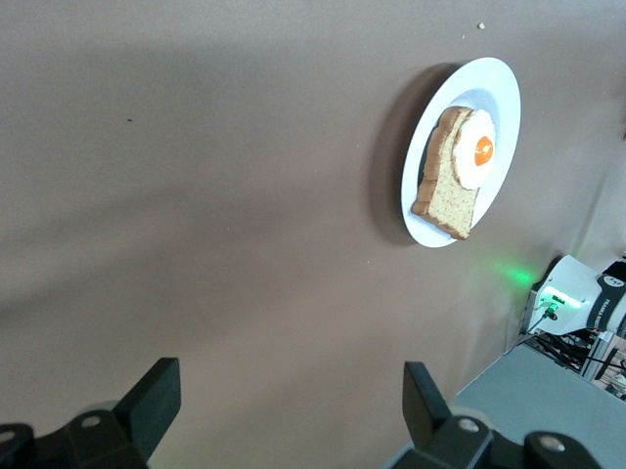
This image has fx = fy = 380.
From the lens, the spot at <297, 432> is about 20 in away.
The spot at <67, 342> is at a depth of 11 in.
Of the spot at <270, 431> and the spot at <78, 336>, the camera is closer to the spot at <78, 336>.
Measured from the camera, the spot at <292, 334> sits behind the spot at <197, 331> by 3 in.
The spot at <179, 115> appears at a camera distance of 10 in.
